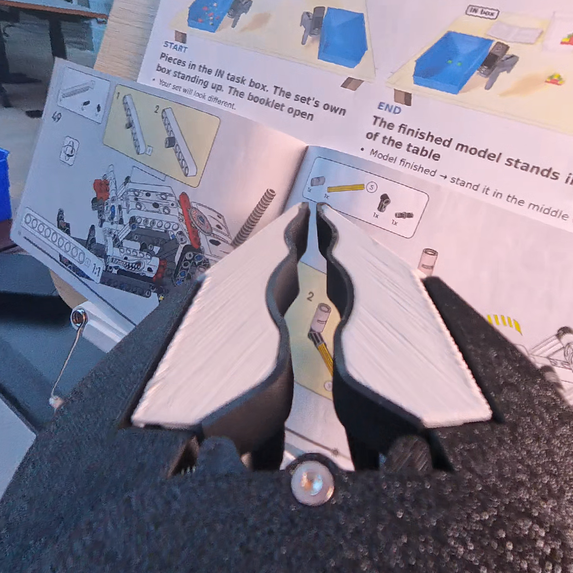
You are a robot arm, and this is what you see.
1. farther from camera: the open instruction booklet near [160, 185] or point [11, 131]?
That would be point [11, 131].
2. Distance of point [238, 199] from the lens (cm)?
17.6 cm, roughly.
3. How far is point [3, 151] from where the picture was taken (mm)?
518 mm.
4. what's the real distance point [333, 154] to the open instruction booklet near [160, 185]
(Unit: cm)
Straight line: 9.2 cm.
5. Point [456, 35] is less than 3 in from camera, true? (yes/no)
no
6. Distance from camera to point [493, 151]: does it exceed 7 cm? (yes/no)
yes
